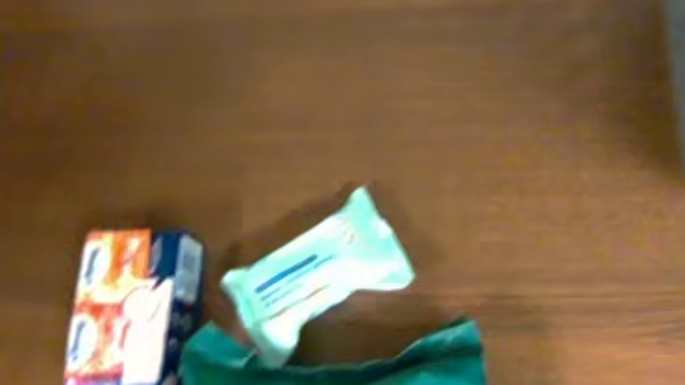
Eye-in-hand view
Depth reading at the point at (552, 65) in inches? Reply in plain English. -> 18.4 in or so.
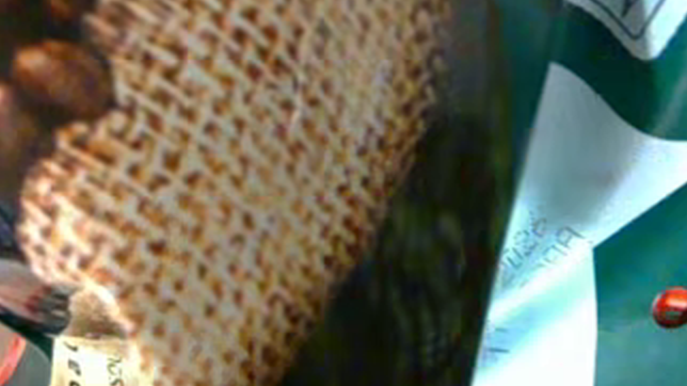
Depth reading at the point at (679, 252) in inches? Reply in plain English. -> 6.1 in or so.
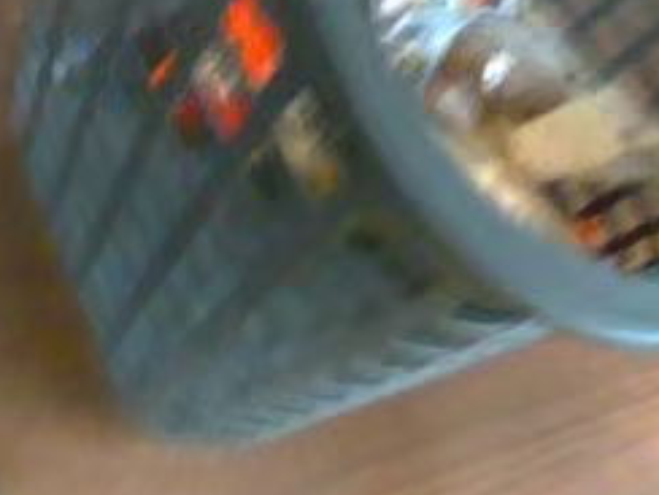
Depth reading at the point at (582, 480) in inches? Reply in plain English. -> 22.2 in or so.
